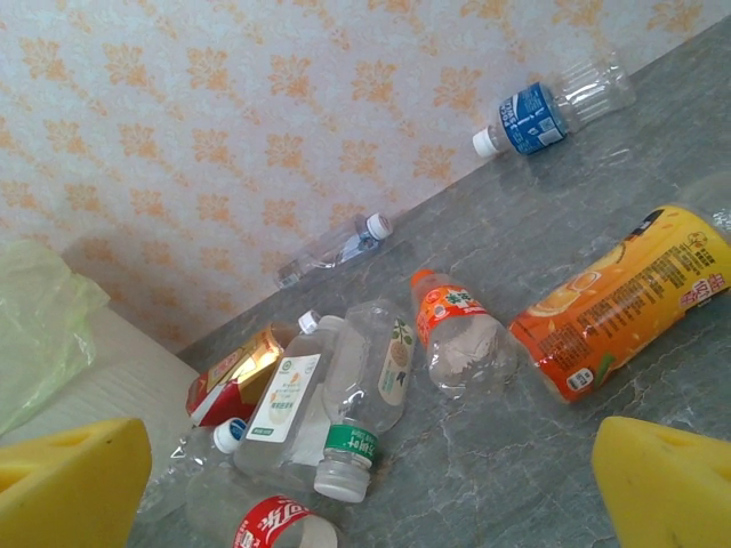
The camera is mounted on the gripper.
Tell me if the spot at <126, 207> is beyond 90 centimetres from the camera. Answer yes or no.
No.
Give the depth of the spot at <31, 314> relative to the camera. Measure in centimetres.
46.8
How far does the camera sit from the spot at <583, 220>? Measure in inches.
15.3
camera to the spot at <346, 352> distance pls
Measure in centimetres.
38.7
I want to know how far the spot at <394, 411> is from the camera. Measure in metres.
0.367
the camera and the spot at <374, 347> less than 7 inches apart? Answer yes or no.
No.
